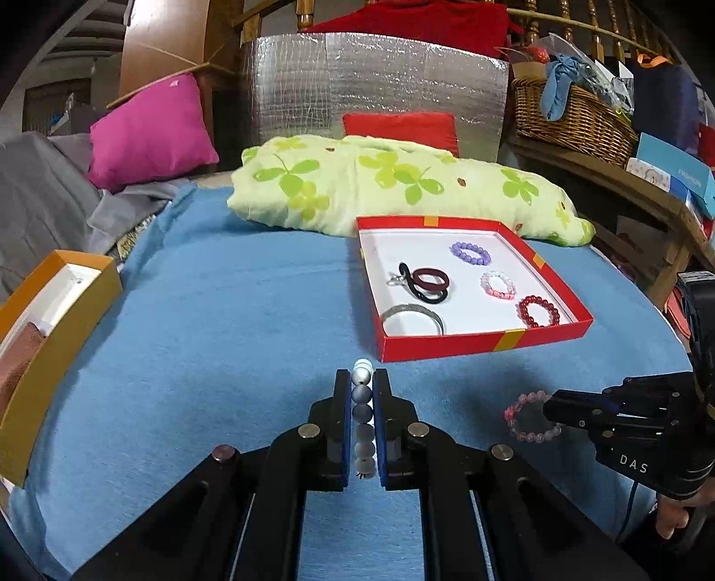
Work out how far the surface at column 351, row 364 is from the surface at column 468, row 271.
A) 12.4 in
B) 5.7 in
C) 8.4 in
C)
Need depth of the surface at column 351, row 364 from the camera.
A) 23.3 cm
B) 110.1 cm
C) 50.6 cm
A)
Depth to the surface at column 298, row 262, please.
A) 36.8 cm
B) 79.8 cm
A)
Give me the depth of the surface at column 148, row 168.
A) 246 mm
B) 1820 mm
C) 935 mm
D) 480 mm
D)
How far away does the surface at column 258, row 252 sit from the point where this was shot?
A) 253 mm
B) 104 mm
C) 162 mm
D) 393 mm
D)
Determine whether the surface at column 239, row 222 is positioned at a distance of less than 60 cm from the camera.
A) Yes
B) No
A)
